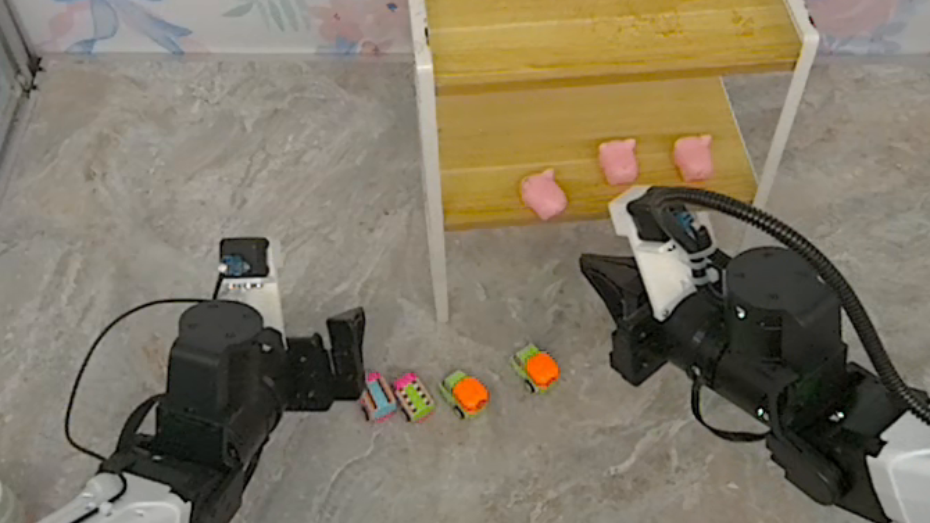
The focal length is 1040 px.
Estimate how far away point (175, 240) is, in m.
1.070
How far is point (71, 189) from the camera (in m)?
1.111
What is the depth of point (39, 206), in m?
1.096
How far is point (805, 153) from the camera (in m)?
1.143
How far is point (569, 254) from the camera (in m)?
1.057
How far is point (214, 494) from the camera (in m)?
0.666
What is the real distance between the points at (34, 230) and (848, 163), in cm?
87.3
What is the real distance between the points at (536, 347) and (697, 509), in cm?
20.0
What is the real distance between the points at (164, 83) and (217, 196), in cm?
18.5
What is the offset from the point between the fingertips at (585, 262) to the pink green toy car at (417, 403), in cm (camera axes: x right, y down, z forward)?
-13.9, 13.3, 8.8
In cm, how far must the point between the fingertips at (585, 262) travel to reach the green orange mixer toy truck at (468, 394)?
18.4
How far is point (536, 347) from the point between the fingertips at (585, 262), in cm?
17.1
